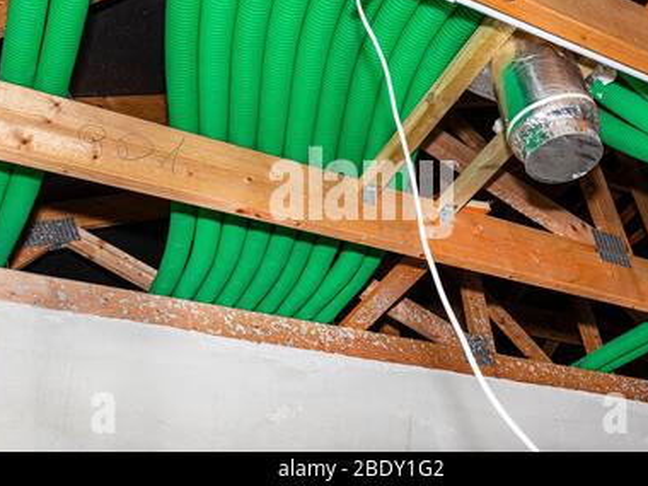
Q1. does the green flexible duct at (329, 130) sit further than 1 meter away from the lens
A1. yes

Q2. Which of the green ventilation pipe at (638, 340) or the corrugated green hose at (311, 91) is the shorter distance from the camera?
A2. The corrugated green hose is closest.

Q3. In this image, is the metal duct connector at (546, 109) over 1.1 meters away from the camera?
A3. yes

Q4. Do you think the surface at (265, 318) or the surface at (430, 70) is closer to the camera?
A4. The surface at (430, 70) is nearer the lens.

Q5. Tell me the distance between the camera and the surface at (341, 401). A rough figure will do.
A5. 2.9 meters, roughly.

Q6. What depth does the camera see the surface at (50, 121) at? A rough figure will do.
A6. Roughly 2.2 meters from the viewpoint.

